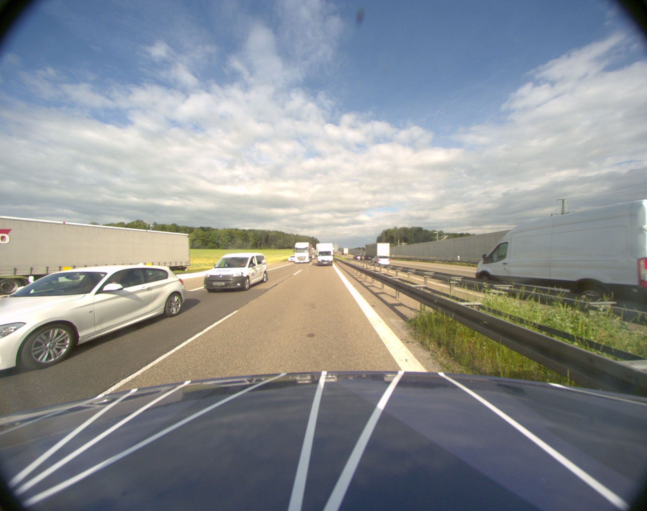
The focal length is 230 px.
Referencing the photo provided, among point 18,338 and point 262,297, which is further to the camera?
point 262,297

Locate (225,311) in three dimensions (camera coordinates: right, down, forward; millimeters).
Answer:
(-3069, 1650, 7022)

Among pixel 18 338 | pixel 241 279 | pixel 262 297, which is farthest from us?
pixel 241 279

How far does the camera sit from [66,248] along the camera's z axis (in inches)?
554

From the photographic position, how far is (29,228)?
12.6m

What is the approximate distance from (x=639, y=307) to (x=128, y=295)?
1074cm

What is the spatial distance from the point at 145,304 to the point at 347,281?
32.9 ft

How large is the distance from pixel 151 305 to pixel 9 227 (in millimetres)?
14482

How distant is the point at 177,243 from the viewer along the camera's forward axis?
21.6m

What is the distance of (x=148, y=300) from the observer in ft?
17.0

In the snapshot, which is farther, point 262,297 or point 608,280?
point 262,297

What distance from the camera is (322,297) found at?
8852 mm

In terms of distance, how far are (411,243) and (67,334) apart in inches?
2561

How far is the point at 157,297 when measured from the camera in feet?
18.0

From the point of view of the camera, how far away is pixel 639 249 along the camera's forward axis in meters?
4.83

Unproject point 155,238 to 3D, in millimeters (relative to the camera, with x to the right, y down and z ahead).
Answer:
(-14546, -1655, 19557)

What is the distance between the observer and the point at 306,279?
49.7 ft

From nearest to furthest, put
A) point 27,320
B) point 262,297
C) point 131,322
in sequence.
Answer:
point 27,320 → point 131,322 → point 262,297

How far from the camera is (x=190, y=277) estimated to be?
64.0 ft

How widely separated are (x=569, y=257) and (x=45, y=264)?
2402 cm

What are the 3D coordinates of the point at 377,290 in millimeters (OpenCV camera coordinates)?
(2356, 1446, 10123)

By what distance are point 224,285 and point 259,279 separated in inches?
110

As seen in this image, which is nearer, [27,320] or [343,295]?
[27,320]
